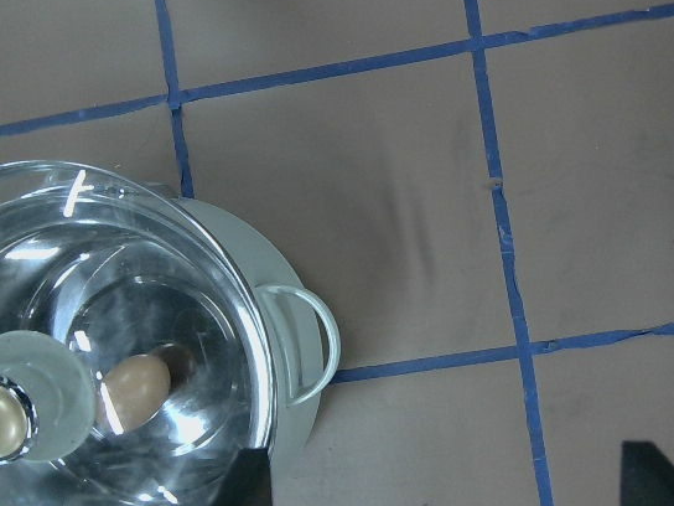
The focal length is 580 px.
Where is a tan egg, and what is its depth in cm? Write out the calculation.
Location: (133, 391)
Edge pixels: (99, 425), (163, 361)
Size in the image = √((163 - 99)² + (425 - 361)²) = 91 px
Actual size ≈ 6.1 cm
Distance = focal length × actual size / size in the image = 580 × 6.1 / 91 = 38.9 cm
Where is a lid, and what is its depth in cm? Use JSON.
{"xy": [112, 273], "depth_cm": 40.8}
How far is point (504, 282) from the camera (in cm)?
43.9
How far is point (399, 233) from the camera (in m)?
0.44
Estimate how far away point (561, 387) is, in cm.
43.7
